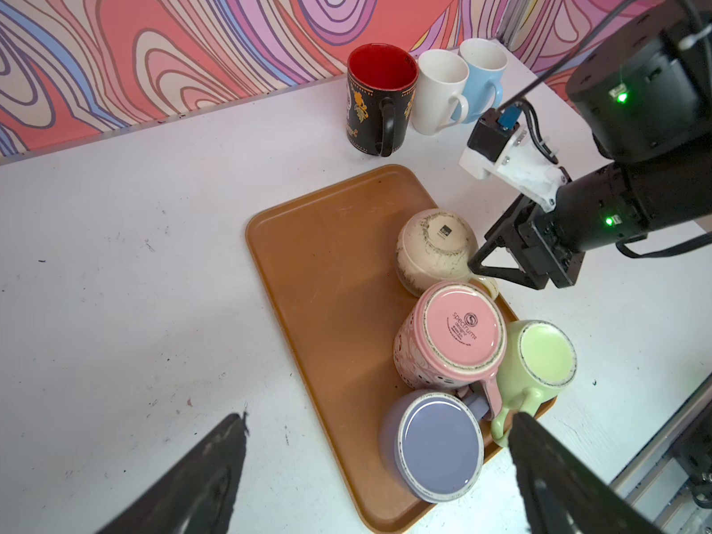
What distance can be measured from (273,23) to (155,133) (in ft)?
0.835

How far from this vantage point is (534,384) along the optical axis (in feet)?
0.836

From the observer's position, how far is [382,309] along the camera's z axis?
382mm

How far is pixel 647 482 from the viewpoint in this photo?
0.312 meters

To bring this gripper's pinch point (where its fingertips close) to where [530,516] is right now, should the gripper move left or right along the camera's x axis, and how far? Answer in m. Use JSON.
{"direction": "right", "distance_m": 0.042}

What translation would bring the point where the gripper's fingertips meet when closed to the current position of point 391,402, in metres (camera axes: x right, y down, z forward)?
(0.035, 0.094, 0.243)

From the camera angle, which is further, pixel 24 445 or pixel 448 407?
pixel 24 445

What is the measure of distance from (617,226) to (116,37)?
62.9 centimetres

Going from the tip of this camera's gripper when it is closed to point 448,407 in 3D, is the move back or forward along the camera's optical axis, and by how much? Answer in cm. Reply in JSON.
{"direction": "forward", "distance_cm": 16.1}

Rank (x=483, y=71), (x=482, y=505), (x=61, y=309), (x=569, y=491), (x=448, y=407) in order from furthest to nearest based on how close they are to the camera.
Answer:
1. (x=483, y=71)
2. (x=61, y=309)
3. (x=482, y=505)
4. (x=448, y=407)
5. (x=569, y=491)

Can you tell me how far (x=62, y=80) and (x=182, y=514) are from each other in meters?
0.598

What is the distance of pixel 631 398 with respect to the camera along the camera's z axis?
1.145 ft

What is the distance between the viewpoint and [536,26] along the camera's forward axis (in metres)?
0.653

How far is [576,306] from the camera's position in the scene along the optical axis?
1.308 ft

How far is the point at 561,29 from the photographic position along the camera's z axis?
60.9cm

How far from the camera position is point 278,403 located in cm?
33.6

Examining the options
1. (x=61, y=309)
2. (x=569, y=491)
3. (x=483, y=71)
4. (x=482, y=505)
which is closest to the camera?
(x=569, y=491)

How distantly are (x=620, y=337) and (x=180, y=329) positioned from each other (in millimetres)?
565

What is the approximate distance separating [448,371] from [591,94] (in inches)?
8.05

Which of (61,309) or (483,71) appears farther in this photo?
(483,71)

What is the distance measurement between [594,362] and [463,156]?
315 mm

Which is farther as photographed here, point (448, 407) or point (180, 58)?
point (180, 58)

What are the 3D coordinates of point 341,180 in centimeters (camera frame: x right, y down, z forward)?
(-2.0, -12.7, 47.4)

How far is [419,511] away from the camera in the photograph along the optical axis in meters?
0.294

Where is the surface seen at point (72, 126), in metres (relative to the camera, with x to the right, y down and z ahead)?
(-0.431, -0.201, 0.486)

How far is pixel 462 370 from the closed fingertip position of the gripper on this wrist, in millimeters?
174

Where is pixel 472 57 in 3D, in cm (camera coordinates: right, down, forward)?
(20.0, -33.3, 49.0)
